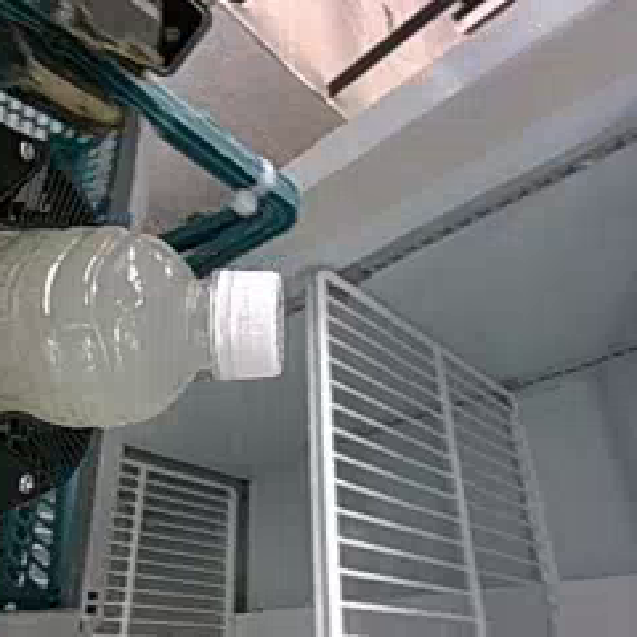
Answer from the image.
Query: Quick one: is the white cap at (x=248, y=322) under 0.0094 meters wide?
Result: no
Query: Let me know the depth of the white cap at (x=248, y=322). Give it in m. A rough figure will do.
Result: The distance from the camera to the white cap at (x=248, y=322) is 0.16 meters.
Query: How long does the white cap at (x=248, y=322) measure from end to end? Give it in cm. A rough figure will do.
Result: The longest visible dimension of the white cap at (x=248, y=322) is 3 centimeters.
